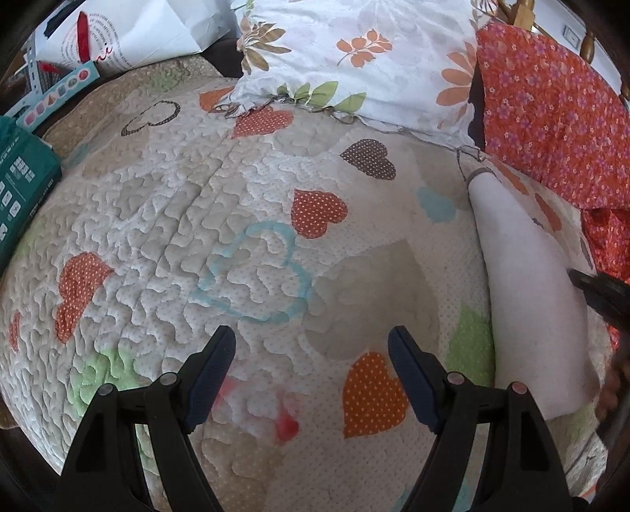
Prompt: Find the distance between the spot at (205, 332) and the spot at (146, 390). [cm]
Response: 10.1 centimetres

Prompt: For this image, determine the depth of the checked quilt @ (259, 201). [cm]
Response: no checked quilt visible

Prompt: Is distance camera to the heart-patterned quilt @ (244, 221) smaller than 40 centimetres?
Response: yes

